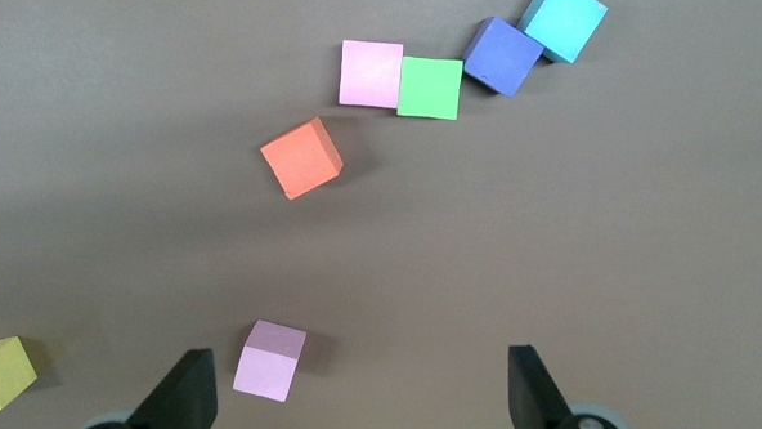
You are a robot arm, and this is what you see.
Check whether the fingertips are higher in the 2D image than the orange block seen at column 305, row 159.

No

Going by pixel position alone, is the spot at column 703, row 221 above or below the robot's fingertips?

Above

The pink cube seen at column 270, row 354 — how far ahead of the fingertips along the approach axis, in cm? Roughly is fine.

38 cm

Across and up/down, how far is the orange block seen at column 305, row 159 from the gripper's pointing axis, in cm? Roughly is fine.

Left by 8 cm; up by 3 cm

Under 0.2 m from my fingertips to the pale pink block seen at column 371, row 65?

No

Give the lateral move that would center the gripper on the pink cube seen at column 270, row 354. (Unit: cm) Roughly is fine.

Left by 13 cm

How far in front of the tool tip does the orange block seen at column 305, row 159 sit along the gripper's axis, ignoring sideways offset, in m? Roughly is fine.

0.35 m

